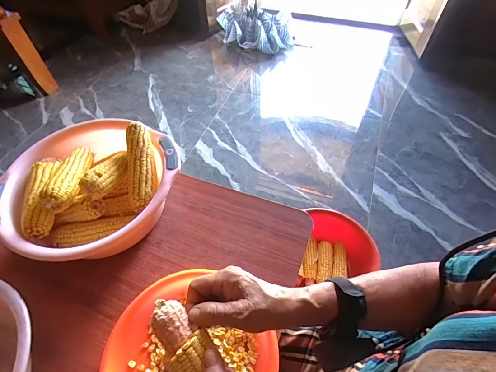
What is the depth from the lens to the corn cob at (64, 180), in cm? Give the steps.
Edges: (90, 149), (48, 208)
True size parallel to the image plane: about 12.7 cm
Apparent size = sqrt((90 - 48)^2 + (208 - 149)^2) = 72 px
Focal length: about 290 px
Depth = focal length * true size / apparent size = 290 * 12.7 / 72 = 51.2 cm
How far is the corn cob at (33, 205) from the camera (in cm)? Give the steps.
Edges: (45, 158), (34, 238)
True size parallel to the image plane: about 13.9 cm
Apparent size = sqrt((45 - 34)^2 + (238 - 158)^2) = 81 px
Depth = focal length * true size / apparent size = 290 * 13.9 / 81 = 49.8 cm
